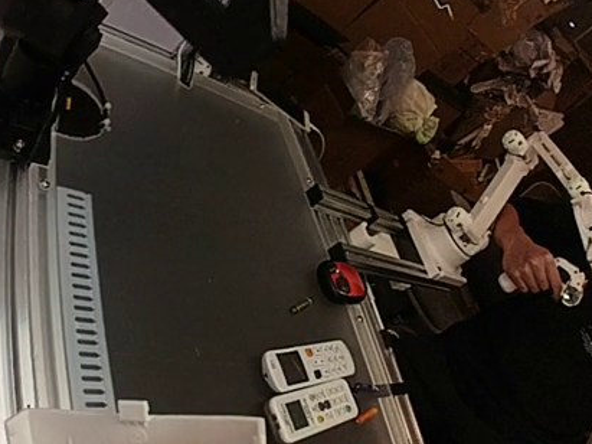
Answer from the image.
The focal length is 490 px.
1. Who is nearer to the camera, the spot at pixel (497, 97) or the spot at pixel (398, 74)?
Pretty sure it's the spot at pixel (398, 74).
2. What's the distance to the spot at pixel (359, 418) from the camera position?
About 21.6 in.
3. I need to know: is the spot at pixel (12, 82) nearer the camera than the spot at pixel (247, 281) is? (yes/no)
yes
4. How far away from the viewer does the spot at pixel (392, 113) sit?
The spot at pixel (392, 113) sits about 80.0 in away.
